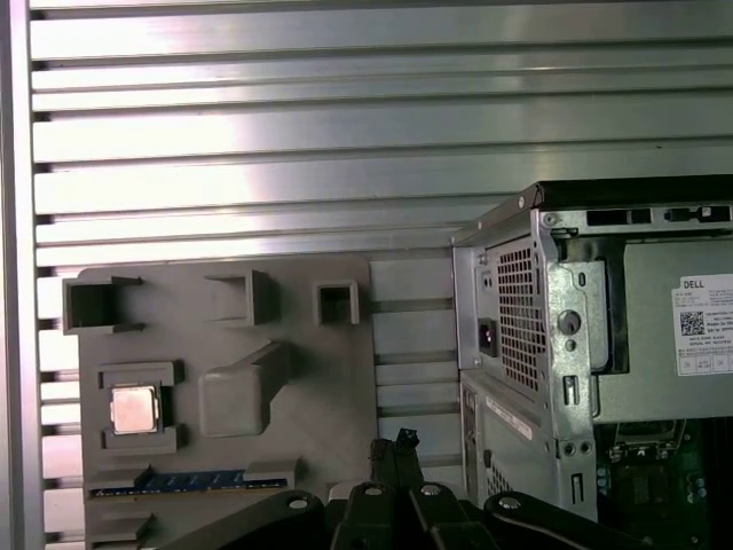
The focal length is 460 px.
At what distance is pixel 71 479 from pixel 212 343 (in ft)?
0.494

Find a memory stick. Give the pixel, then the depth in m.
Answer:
(196, 482), 0.320 m

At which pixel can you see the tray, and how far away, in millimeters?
[345, 379], 342 millimeters

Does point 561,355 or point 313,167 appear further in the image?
point 313,167

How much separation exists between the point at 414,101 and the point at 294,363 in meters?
0.223

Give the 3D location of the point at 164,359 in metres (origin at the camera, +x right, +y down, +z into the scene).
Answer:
(-0.150, 0.058, 0.339)

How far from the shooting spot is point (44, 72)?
0.349 meters

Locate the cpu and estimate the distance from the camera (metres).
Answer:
(133, 408), 0.323 metres

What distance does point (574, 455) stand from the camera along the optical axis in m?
0.176

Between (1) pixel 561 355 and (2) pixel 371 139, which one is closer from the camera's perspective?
(1) pixel 561 355

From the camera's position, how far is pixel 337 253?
35.0 cm

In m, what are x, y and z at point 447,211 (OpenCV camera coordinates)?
(0.064, -0.054, 0.352)

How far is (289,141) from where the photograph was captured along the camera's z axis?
1.154 ft

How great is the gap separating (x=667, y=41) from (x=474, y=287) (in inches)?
10.03

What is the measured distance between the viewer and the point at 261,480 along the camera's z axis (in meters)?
0.314

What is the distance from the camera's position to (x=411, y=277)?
350 mm

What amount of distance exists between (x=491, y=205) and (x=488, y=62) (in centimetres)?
11.4

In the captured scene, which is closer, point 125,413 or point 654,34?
point 125,413

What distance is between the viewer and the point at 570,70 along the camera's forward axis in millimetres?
358

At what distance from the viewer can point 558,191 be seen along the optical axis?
17.8cm
